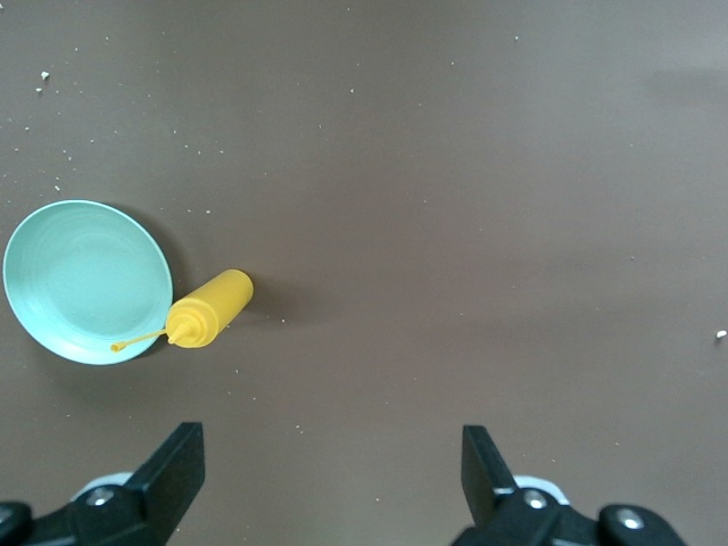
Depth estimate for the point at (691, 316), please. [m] It's 0.535 m away.
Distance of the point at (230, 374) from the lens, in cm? I'd say 56.0 cm.
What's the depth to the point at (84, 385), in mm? Approximately 566 mm.
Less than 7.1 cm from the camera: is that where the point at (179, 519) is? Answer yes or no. No.
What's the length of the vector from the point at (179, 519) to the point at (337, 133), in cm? roughly 43.4 cm
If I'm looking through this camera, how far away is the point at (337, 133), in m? I'd estimate 0.495 m.
